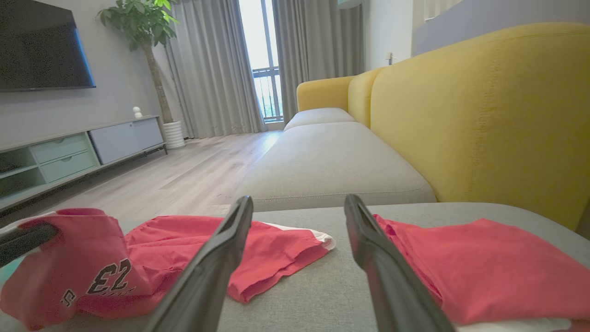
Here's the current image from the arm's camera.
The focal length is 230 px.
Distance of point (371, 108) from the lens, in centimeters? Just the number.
148.2
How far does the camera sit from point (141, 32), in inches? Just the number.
105.0
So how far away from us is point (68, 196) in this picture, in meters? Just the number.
1.841
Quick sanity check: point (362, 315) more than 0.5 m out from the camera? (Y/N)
N
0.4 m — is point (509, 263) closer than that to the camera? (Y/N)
Y
